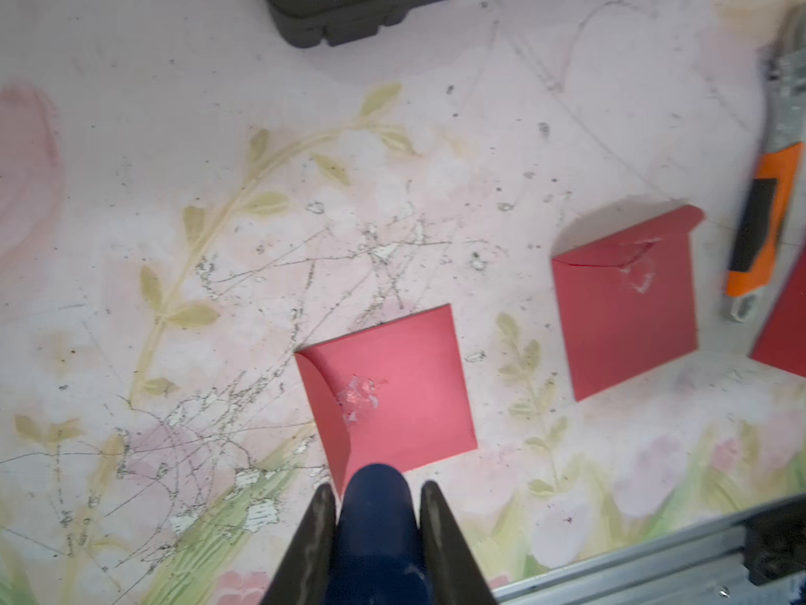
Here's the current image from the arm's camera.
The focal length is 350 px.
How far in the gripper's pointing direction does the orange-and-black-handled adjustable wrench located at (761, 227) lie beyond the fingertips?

18.2 centimeters.

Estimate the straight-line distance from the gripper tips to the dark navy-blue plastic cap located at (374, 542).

2.0 centimeters.

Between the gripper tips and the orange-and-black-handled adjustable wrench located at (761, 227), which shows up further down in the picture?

The gripper tips.

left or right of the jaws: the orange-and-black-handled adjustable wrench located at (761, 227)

Right.

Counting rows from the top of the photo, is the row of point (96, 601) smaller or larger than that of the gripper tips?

Larger.

